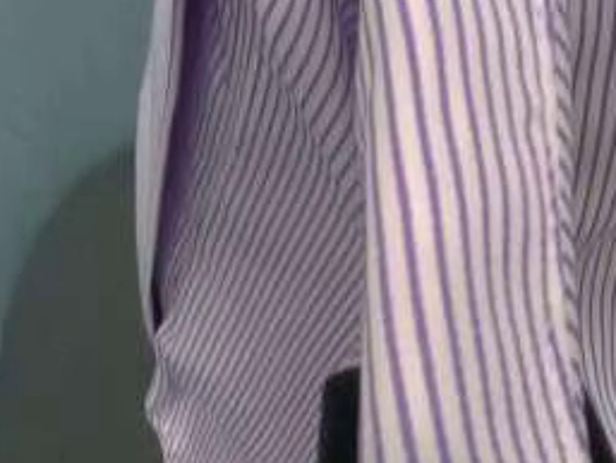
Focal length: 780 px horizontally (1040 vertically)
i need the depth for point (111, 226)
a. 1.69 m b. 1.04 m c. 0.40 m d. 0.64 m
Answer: d.
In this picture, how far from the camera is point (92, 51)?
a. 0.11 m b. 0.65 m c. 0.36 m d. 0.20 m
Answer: b.
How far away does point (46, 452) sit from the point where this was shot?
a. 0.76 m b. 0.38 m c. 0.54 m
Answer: c.
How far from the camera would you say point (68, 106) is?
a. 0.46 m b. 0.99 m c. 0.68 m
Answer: c.
